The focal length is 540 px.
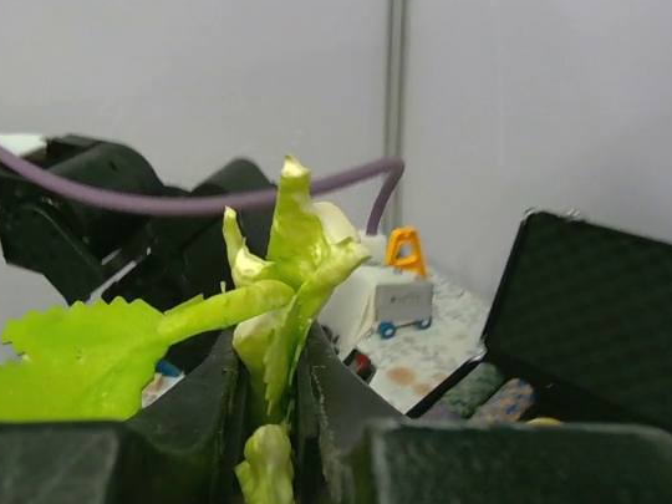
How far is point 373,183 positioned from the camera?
1.05 m

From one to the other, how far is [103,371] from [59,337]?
0.033ft

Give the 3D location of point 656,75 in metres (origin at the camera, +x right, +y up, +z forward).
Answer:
(0.360, 0.200, 0.652)

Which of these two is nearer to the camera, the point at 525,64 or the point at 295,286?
the point at 295,286

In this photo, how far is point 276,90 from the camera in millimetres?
860

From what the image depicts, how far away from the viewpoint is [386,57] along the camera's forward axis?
95.6 cm

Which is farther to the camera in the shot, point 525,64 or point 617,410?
point 525,64

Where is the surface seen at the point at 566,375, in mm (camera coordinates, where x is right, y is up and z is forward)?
(285, -154, 701)

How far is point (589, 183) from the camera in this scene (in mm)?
753

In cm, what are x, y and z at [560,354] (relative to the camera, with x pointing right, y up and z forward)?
(28.0, -12.9, 70.7)

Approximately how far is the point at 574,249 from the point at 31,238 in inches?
24.60

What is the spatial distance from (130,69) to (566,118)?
59.5 centimetres

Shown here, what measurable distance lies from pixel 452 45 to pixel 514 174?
22.6 cm

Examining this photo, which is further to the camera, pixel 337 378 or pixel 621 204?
pixel 621 204

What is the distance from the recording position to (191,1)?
73.4 centimetres

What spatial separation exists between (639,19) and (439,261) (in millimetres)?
503

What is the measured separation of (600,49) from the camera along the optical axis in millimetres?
694

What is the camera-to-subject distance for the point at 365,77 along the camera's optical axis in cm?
94.8

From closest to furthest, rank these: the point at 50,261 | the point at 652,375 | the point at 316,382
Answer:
the point at 316,382, the point at 50,261, the point at 652,375

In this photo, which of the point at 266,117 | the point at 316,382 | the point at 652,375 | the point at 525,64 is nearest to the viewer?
the point at 316,382

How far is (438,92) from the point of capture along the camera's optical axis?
92.2 centimetres

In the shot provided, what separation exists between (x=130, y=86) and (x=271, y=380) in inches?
28.61

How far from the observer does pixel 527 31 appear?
2.512 ft
